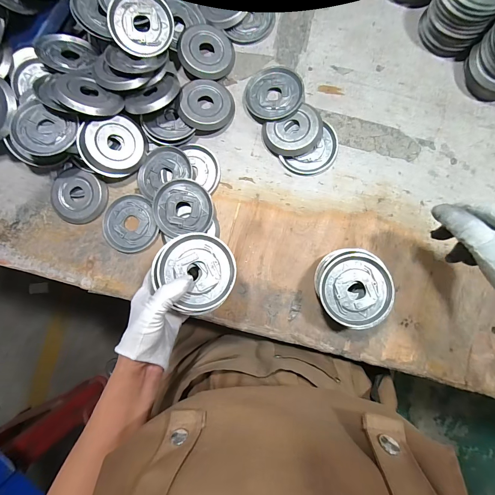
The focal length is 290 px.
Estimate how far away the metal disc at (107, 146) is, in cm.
40.5
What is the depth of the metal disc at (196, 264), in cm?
32.5
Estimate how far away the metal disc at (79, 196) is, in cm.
42.8
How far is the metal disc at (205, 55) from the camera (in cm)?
43.0
